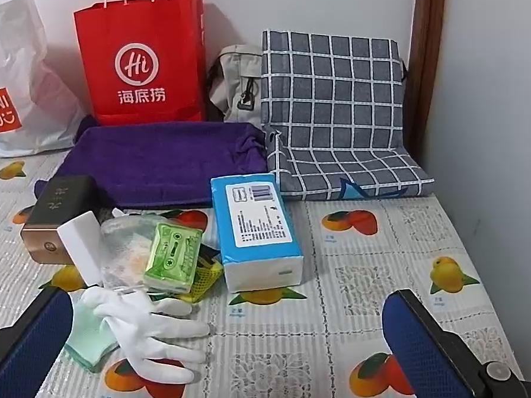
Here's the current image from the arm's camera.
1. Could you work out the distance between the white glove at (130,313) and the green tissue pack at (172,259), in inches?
Approx. 3.0 inches
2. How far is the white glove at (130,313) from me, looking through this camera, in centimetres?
Approx. 34.0 centimetres
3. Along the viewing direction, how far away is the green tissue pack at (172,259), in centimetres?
Approx. 38.4 centimetres
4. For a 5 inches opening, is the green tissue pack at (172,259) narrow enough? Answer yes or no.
Yes
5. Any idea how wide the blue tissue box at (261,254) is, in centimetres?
Approx. 8.6 centimetres
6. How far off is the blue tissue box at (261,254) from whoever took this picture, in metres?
Approx. 0.388 metres
